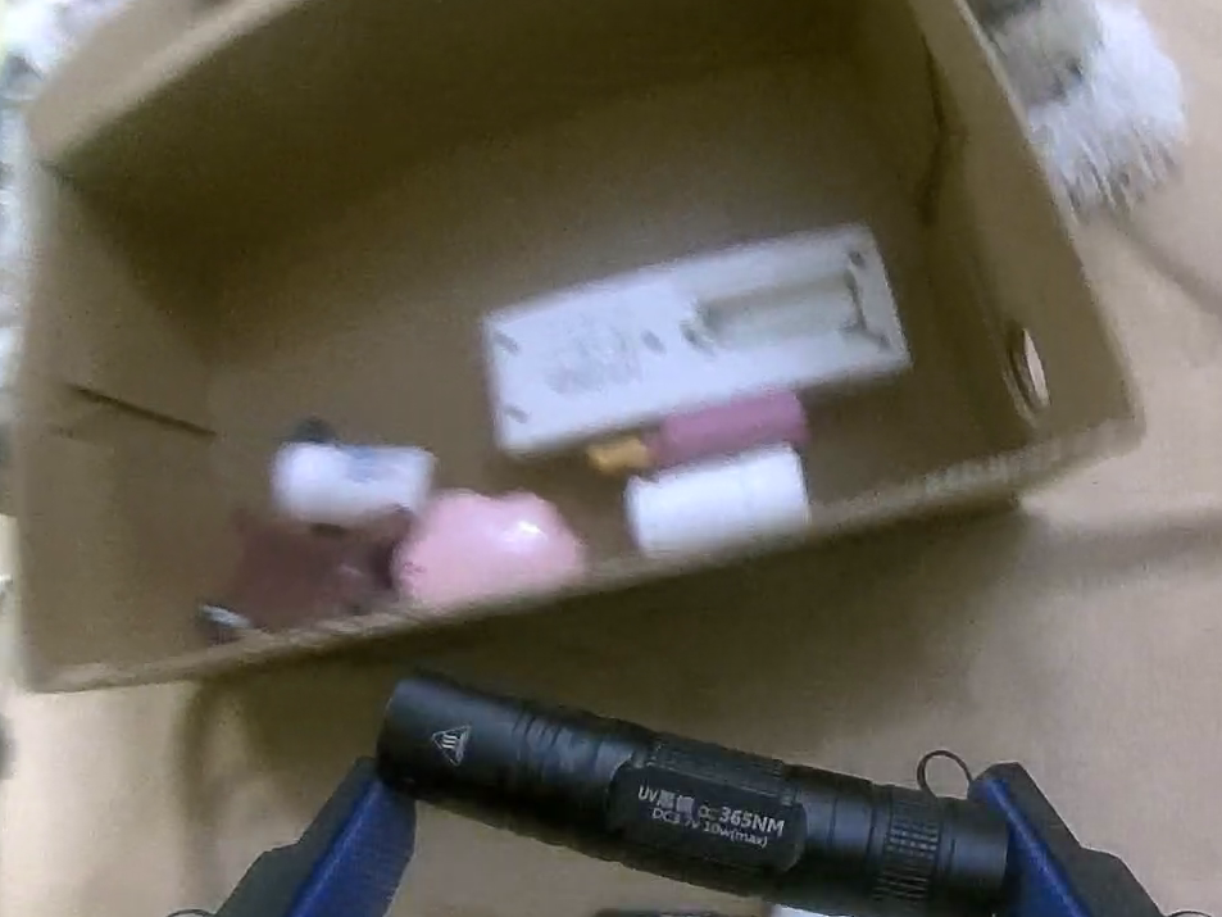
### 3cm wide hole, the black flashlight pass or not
Yes

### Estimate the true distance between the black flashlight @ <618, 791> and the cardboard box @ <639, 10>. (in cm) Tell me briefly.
It's about 24.2cm.

